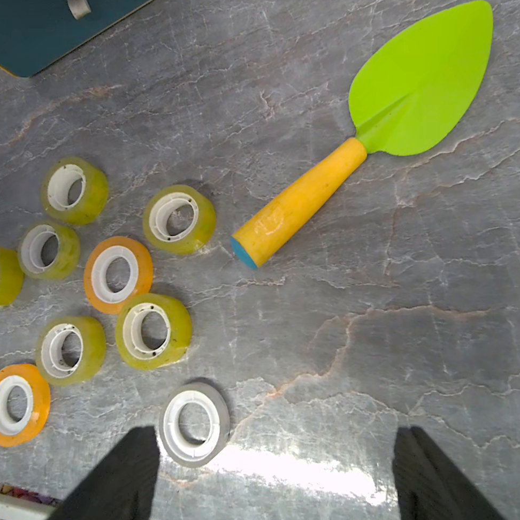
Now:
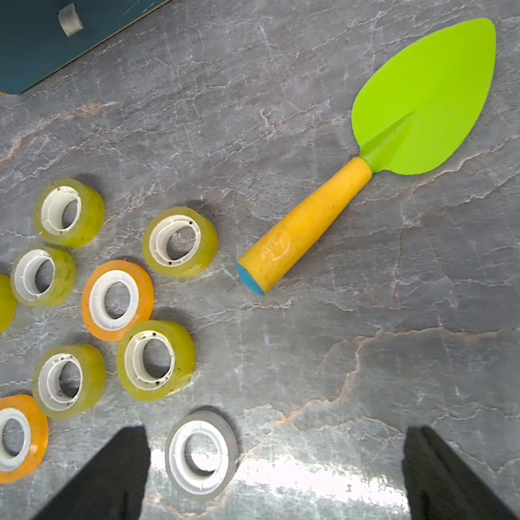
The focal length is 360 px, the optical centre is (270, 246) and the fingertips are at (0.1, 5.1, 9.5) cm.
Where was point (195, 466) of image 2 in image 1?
[188, 434]
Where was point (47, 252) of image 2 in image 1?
[53, 228]
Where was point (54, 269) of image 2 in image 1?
[59, 244]
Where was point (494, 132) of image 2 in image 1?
[489, 115]
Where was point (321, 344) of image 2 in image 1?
[313, 320]
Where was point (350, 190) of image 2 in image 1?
[345, 170]
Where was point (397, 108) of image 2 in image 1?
[394, 90]
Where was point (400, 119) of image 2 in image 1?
[397, 101]
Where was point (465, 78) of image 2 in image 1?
[461, 60]
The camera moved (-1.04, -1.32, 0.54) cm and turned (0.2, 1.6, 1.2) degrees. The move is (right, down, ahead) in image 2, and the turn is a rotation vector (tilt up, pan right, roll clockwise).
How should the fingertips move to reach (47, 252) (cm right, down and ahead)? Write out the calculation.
Same point in image 1: (53, 228)
Lens distortion: small
With the camera's turn undone = (53, 228) rotated by (-0.2, -1.6, -1.2) degrees = (39, 234)
Parallax in y = 234 − 252 = -18 px
Pixels from centre = 234 − 246 = -12 px
Depth = (focal length × move down − pixels from centre × move ahead) ÷ parallax = (360 × (-1.32) − (-12) × 0.54) ÷ (-18) = (-475.2 − (-6.48)) ÷ (-18) = -468.72 ÷ (-18) = 26.0 cm
Right of the camera = (x − centre x) × depth ÷ focal length = (47 − 270) × 26.0 ÷ 360 = -16.1 cm
Down from the camera = (y − centre y) × depth ÷ focal length = (252 − 246) × 26.0 ÷ 360 = 0.4 cm
From the fingertips = (right, down, depth) − fingertips = (-16.1, 0.4, 26.0) − (0.1, 5.1, 9.5) = (-16.2, -4.7, 16.5) cm
Would the fingertips close on that exact spot? no
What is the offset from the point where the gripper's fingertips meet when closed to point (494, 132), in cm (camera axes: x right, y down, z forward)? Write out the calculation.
Same point in image 1: (489, 115)
Lens distortion: small
With the camera's turn undone = (489, 115) rotated by (-0.2, -1.6, -1.2) degrees = (472, 114)
Parallax in x = 472 − 494 = -22 px
Pixels from centre = 472 − 270 = 202 px
Depth = (focal length × move right − pixels from centre × move ahead) ÷ parallax = (360 × (-1.04) − 202 × 0.54) ÷ (-22) = (-374.4 − 109.08) ÷ (-22) = -483.48 ÷ (-22) = 22.0 cm
Right of the camera ≈ 13.6 cm
Down from the camera ≈ -6.5 cm
From the fingertips = (right, down, depth) − fingertips = (13.6, -6.5, 22.0) − (0.1, 5.1, 9.5) = (13.5, -11.6, 12.5) cm
Would the fingertips close on that exact spot? no
